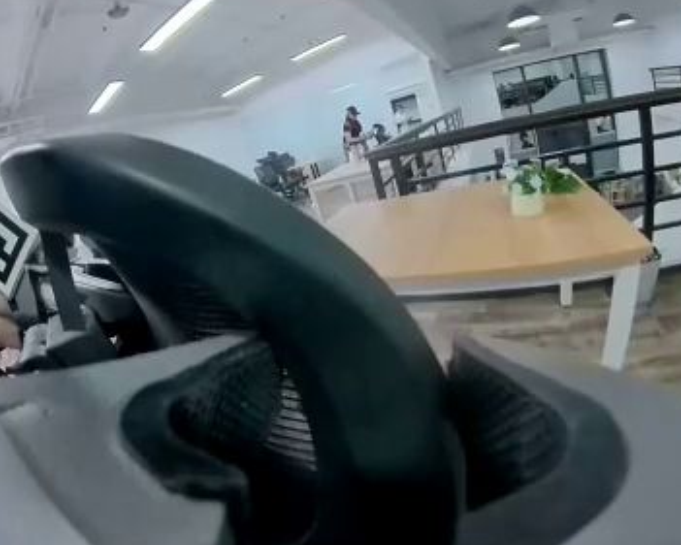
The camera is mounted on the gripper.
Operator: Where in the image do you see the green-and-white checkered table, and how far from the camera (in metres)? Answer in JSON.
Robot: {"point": null, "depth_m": null}
